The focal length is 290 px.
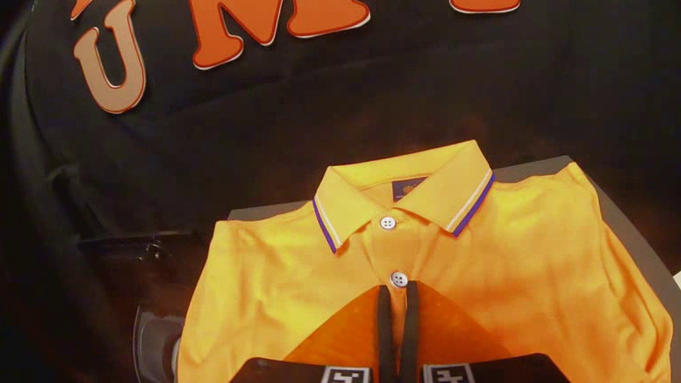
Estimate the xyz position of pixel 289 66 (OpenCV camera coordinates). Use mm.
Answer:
(-117, -286, 532)

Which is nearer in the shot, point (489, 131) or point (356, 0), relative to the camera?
point (356, 0)

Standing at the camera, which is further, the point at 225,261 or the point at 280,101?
the point at 280,101

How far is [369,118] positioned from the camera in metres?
0.598

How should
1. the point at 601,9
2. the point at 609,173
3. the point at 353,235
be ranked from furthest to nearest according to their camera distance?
the point at 609,173, the point at 601,9, the point at 353,235

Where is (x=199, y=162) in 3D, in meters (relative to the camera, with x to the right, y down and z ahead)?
(-0.385, -0.076, 0.701)

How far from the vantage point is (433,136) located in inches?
24.10

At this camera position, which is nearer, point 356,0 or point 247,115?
point 356,0

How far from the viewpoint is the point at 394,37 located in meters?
0.474

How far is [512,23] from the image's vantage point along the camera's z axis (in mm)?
414

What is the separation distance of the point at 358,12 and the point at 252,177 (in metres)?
0.507

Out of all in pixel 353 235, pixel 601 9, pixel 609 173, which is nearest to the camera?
pixel 353 235

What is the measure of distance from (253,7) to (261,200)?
0.544 metres

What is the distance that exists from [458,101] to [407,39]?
0.191 meters

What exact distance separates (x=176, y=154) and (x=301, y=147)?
0.371 meters

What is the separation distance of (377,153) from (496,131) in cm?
29.0

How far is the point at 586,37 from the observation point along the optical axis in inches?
15.12

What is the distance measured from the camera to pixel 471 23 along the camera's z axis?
432mm

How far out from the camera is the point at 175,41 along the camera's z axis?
19.24 inches

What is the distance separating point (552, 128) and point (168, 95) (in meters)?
0.979

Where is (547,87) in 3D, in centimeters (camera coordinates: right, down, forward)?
(47.3, -27.2, 49.6)

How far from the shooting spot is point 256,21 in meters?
0.465

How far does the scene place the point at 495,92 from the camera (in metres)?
0.526
